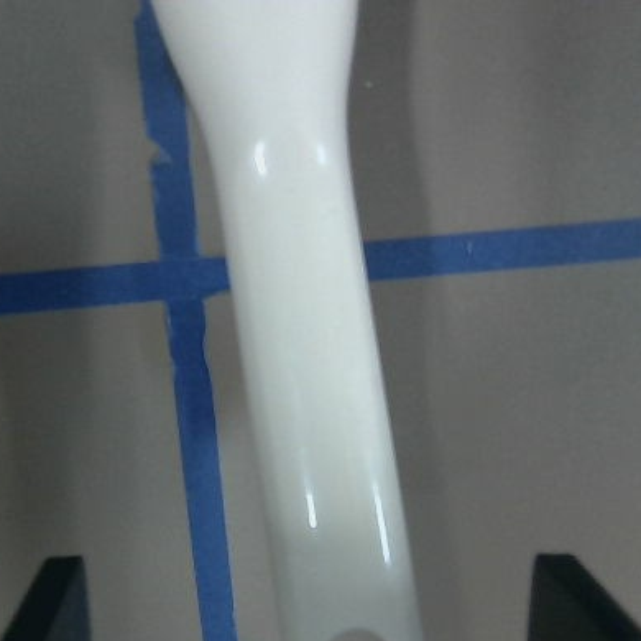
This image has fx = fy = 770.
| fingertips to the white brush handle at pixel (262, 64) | 9.8 centimetres |
